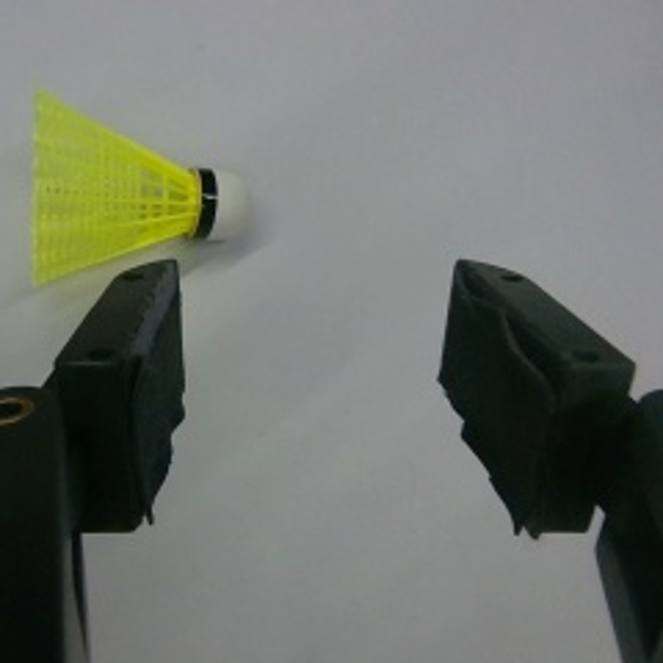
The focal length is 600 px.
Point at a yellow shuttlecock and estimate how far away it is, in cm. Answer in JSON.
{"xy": [131, 194], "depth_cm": 20.0}
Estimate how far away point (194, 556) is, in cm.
20.3
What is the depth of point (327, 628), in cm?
20.1
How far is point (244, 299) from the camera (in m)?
0.233
